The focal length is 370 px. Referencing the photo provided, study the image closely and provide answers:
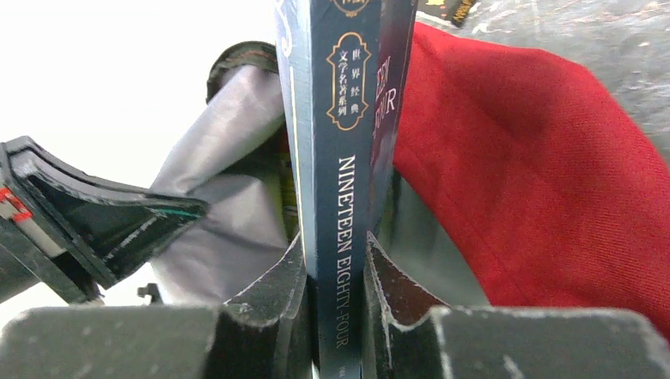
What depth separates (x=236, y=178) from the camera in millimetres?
297

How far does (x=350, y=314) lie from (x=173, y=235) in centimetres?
21.2

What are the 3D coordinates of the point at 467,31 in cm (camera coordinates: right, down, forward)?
(11.5, -13.7, 32.1)

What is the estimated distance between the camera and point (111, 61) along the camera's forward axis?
0.665 meters

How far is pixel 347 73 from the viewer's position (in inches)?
2.86

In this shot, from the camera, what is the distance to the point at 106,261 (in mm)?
245

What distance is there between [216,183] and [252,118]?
6.2cm

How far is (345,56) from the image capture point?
0.232 feet

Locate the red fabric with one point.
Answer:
[563, 178]

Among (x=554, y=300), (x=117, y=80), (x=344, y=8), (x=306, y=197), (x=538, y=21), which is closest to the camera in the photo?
(x=344, y=8)

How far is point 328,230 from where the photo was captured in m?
0.092

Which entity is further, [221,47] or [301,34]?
[221,47]

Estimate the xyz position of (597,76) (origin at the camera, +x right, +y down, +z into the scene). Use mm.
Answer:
(167, -72, 232)

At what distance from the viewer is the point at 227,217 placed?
0.984ft

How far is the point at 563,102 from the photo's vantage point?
0.568 ft

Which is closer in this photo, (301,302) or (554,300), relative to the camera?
(301,302)

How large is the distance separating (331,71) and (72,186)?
0.684 ft
